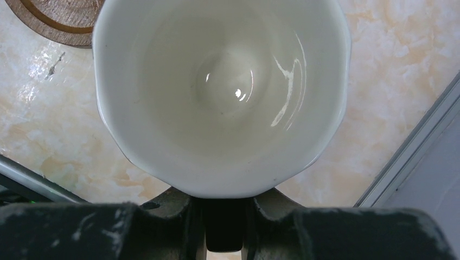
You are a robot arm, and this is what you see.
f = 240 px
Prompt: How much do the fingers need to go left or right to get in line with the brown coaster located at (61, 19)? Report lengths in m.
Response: left 0.121 m

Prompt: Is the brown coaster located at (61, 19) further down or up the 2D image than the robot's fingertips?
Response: up

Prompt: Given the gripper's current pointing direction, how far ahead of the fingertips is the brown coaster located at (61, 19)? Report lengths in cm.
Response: 9.5 cm

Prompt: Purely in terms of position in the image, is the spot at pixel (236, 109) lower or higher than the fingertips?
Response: higher

